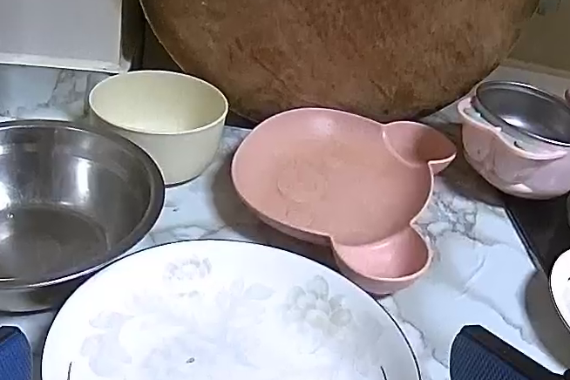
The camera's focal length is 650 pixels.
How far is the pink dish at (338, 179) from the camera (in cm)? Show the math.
Actual span ≈ 15.9 cm
Opposite edges: (231, 169), (419, 213)
Apparent span = √((419 − 231)² + (213 − 169)²) = 193 px
Distance = focal length × actual span / apparent span = 650 × 15.9 / 193 = 53.5 cm
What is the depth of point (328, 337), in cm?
40.1
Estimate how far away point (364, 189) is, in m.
0.572
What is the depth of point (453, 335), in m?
0.433
